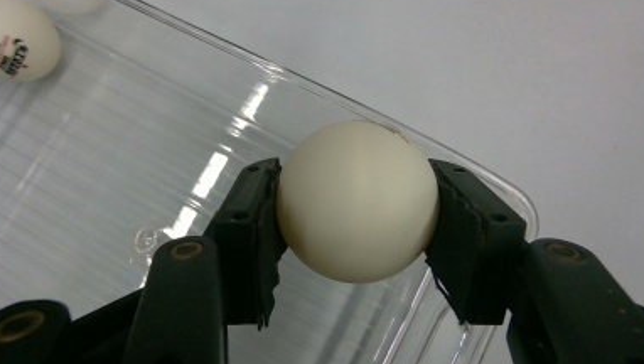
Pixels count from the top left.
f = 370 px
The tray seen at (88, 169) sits 189 mm from the camera.
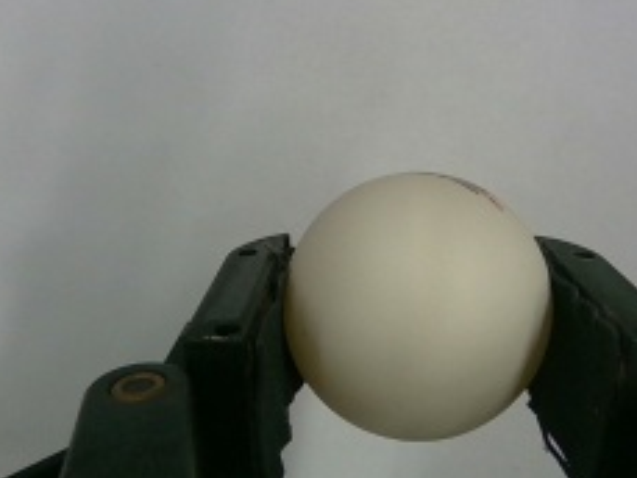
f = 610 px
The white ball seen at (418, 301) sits 68 mm from the camera.
